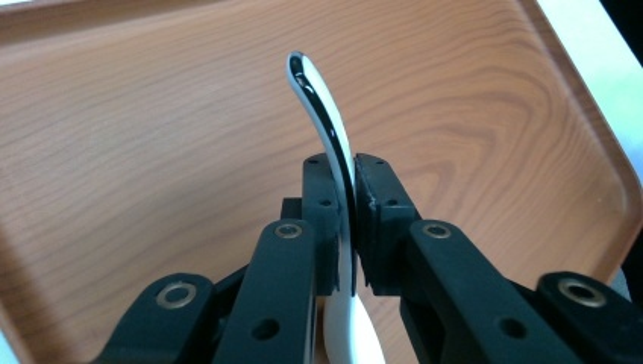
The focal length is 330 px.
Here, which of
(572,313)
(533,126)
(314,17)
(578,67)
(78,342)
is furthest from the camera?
(578,67)

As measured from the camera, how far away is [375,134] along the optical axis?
7.05 inches

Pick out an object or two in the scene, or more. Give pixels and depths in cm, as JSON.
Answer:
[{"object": "tray", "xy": [152, 114], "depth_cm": 13.3}, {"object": "handle", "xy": [319, 97], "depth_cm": 8.4}]

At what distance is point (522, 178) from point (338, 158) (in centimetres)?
19.1

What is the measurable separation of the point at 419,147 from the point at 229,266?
12.2 centimetres

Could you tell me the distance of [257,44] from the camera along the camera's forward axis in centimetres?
16.1

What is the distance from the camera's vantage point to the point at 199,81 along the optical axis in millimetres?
144

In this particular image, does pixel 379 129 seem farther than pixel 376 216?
Yes

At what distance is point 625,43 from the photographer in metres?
0.367

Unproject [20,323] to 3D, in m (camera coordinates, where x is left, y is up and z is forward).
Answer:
(0.093, -0.043, 0.101)

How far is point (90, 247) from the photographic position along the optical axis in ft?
0.373

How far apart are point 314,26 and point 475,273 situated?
159 millimetres

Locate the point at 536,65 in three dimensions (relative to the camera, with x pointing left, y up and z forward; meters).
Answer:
(-0.177, 0.096, 0.269)

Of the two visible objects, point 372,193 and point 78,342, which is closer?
point 372,193

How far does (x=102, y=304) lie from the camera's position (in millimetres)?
111

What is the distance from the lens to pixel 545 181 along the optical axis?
0.236 meters

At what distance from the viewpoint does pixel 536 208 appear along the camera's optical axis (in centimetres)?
22.4

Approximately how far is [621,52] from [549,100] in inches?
7.12
